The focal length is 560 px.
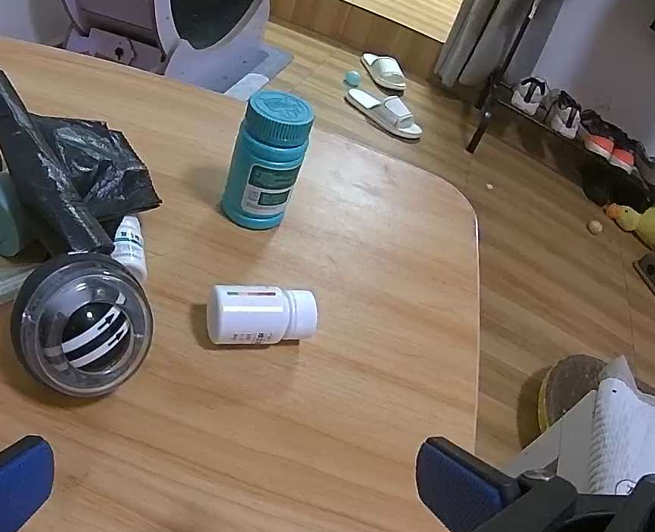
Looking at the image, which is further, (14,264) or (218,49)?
(218,49)

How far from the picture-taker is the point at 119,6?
3.665 ft

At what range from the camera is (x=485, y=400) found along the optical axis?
3.498 ft

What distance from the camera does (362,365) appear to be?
0.344m

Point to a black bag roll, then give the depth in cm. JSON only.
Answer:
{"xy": [38, 160], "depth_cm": 28.1}

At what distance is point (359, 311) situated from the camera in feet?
1.230

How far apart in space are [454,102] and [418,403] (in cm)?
186.7

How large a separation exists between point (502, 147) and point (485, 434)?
1.171 metres

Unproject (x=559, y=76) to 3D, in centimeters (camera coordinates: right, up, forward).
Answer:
(86.2, 68.8, 186.2)

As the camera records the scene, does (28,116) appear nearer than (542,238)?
Yes

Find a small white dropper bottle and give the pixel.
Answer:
(130, 247)

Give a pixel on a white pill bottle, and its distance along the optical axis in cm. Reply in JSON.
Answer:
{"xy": [261, 315], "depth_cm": 30.6}

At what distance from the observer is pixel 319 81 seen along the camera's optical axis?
70.51 inches

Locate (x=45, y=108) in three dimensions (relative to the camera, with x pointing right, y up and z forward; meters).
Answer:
(-0.237, 0.141, 0.430)

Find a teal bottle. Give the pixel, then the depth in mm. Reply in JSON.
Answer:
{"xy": [268, 160], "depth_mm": 359}

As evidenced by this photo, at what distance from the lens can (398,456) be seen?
306 mm

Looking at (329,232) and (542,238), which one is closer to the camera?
(329,232)

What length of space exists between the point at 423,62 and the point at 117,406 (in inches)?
80.11

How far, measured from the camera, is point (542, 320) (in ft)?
4.268

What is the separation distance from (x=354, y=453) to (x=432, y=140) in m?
1.554

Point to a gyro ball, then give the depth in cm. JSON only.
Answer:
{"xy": [83, 330], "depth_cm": 23.3}

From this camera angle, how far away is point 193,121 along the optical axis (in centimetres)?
47.4
